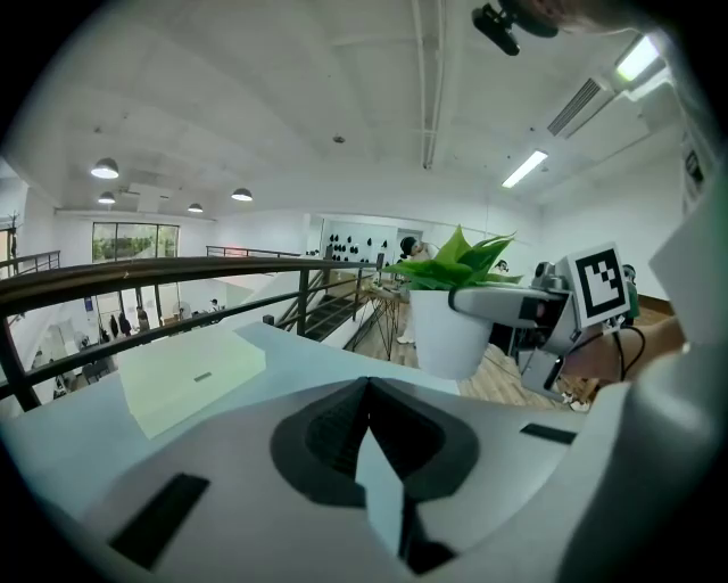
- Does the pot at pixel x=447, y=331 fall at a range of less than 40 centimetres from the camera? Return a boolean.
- True
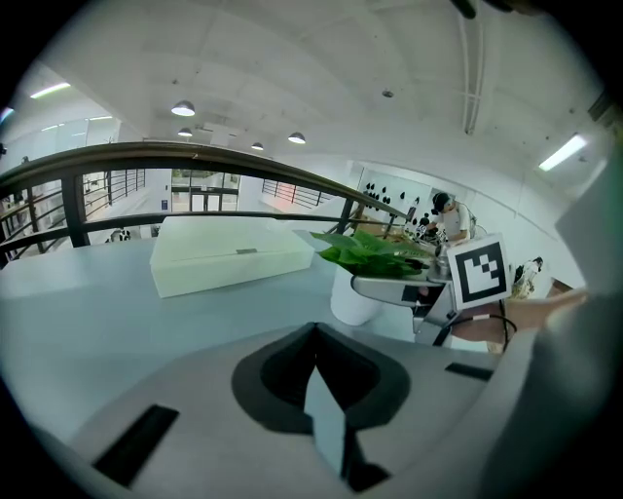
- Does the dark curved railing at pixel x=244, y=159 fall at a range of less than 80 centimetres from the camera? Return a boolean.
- True
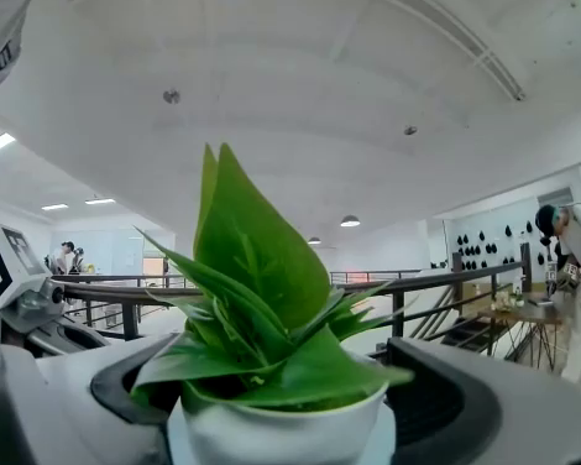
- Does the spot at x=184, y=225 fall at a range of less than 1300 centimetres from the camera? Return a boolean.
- True
